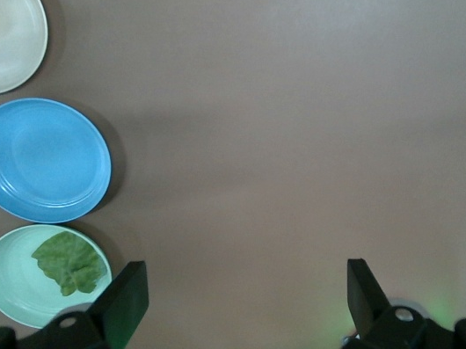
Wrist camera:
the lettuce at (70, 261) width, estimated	11.1 centimetres
